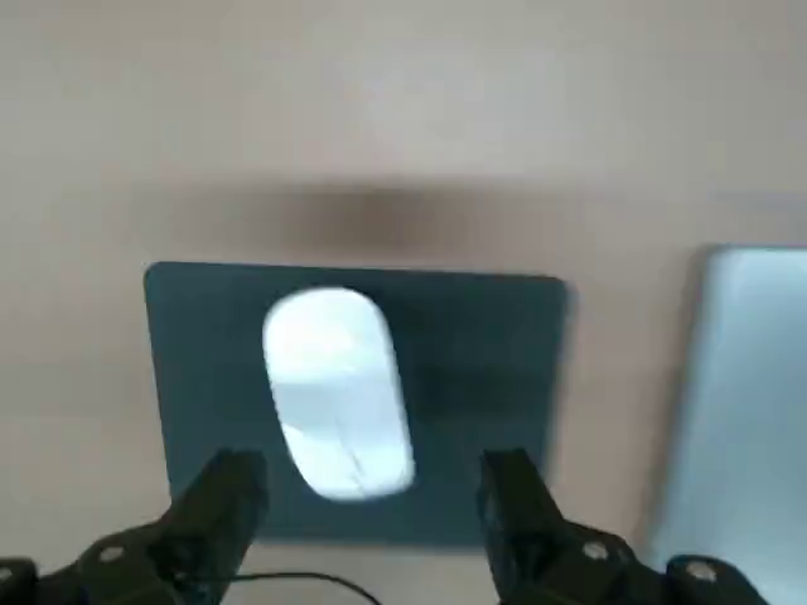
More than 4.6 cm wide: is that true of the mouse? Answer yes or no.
Yes.
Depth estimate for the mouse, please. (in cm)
22.3
